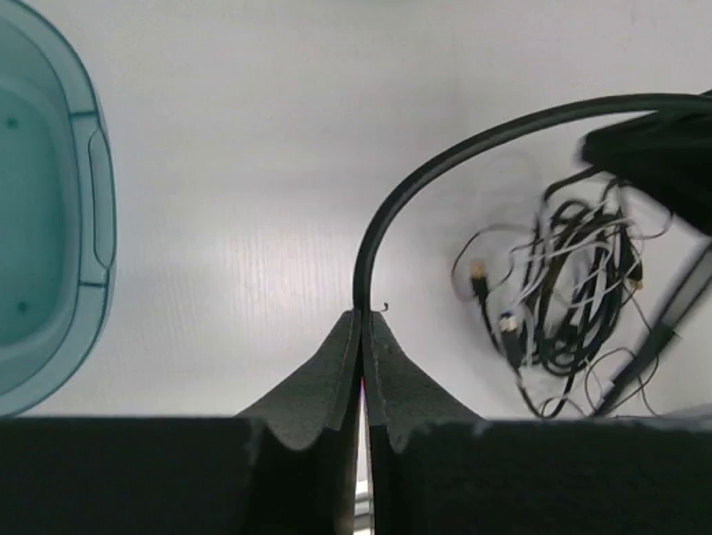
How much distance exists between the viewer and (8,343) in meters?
0.374

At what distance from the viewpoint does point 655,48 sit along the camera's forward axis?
0.553m

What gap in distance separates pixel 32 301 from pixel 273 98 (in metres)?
0.232

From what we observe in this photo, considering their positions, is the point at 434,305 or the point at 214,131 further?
the point at 434,305

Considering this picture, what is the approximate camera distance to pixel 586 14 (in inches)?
20.68

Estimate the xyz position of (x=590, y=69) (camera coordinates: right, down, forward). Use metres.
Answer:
(0.234, -0.198, 0.527)

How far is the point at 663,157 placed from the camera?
10.06 inches

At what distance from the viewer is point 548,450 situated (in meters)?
0.033

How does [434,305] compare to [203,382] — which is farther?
[434,305]

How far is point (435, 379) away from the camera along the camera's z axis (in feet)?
1.558

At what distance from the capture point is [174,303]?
408mm

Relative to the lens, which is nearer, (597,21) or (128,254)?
(128,254)

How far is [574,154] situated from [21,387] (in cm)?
49.0

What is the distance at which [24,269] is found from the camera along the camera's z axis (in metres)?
0.377

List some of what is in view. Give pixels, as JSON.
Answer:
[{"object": "cable", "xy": [398, 195]}]

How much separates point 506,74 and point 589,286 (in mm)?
218

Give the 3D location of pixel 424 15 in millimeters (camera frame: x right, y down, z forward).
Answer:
(61, -223, 471)

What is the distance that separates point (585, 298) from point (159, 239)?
0.390 m
